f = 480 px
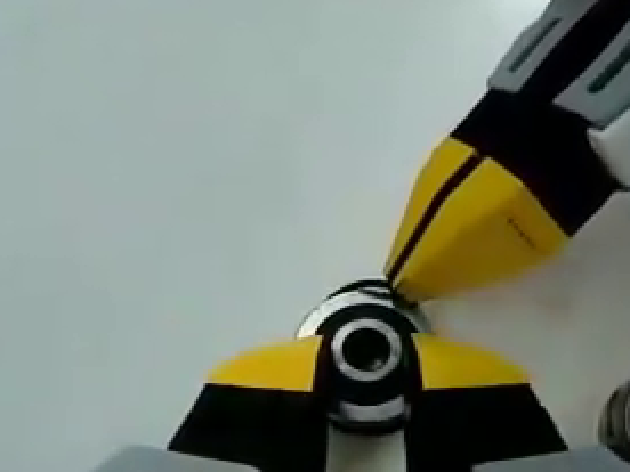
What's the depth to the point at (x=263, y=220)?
187 millimetres
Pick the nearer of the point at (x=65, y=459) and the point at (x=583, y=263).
the point at (x=65, y=459)
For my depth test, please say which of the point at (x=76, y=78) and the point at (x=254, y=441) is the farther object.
the point at (x=76, y=78)
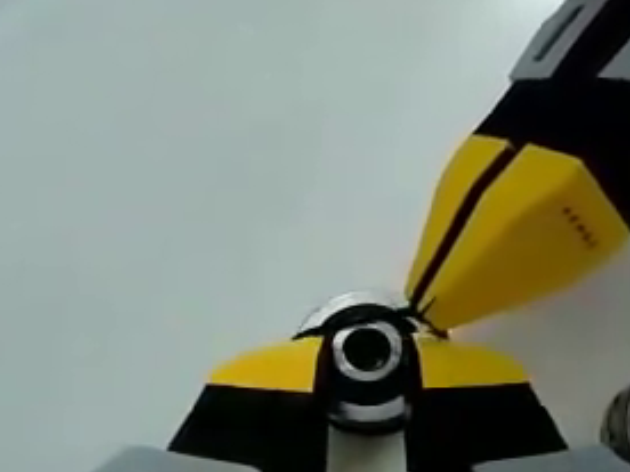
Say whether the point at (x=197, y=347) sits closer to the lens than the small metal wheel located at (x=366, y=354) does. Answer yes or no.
no
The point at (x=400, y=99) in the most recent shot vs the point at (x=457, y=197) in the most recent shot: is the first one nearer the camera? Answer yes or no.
no
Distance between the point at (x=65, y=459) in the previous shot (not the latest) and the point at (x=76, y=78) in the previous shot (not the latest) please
217 millimetres
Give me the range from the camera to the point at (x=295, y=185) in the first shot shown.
196 millimetres
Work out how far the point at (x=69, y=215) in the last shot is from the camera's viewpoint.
201 millimetres
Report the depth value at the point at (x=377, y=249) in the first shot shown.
175 millimetres
